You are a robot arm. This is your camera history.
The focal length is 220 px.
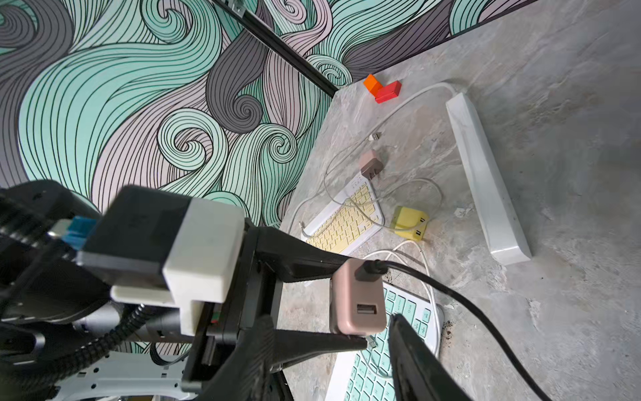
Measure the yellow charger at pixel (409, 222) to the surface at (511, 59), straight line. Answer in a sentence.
The Euclidean distance from the yellow charger at pixel (409, 222) to the surface at (511, 59) measures 10.0 inches.
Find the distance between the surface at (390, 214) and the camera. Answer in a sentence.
The scene depth at the surface at (390, 214) is 15.4 inches.
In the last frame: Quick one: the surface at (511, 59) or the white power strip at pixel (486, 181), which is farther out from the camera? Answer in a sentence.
From the camera's viewpoint, the farther of the white power strip at pixel (486, 181) and the surface at (511, 59) is the surface at (511, 59).
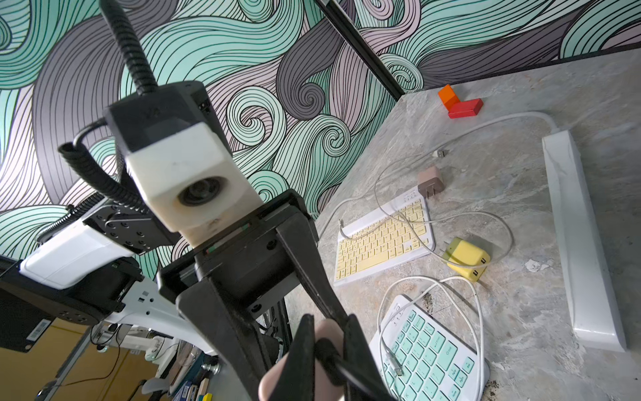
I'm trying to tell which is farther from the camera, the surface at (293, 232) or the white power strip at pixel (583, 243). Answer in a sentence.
Measured from the camera, the farther of the surface at (293, 232) and the white power strip at pixel (583, 243) is the white power strip at pixel (583, 243).
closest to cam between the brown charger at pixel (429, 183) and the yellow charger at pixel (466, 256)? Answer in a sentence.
Between the brown charger at pixel (429, 183) and the yellow charger at pixel (466, 256), the one more in the foreground is the yellow charger.
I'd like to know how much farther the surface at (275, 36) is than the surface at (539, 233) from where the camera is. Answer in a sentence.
With the surface at (539, 233) set to zero depth, the surface at (275, 36) sits at 14.9 inches.
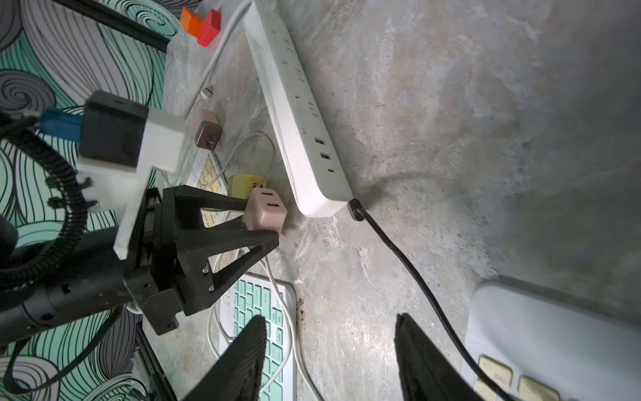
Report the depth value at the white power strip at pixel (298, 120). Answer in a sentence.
The white power strip at pixel (298, 120) is at a depth of 7.0 inches.
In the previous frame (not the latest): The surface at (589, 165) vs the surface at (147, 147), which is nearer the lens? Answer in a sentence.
Out of the surface at (589, 165) and the surface at (147, 147), closest to the camera is the surface at (147, 147).
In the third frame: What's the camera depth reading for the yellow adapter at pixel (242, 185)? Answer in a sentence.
The yellow adapter at pixel (242, 185) is at a depth of 10.0 inches.
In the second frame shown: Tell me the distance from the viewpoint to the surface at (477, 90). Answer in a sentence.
The picture puts the surface at (477, 90) at a depth of 18.8 inches.
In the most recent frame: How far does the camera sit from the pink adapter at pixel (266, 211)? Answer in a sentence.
The distance from the camera to the pink adapter at pixel (266, 211) is 8.3 inches.
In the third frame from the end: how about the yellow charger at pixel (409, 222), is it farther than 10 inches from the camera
yes
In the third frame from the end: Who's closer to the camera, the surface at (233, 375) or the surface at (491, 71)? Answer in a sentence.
Of the two, the surface at (233, 375) and the surface at (491, 71), the one nearest the camera is the surface at (233, 375).
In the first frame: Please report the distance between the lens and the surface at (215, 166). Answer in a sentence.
The estimated depth of the surface at (215, 166) from the camera is 27.4 inches.
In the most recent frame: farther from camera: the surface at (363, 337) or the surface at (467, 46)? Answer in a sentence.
Given the surface at (363, 337) and the surface at (467, 46), the farther one from the lens is the surface at (363, 337).
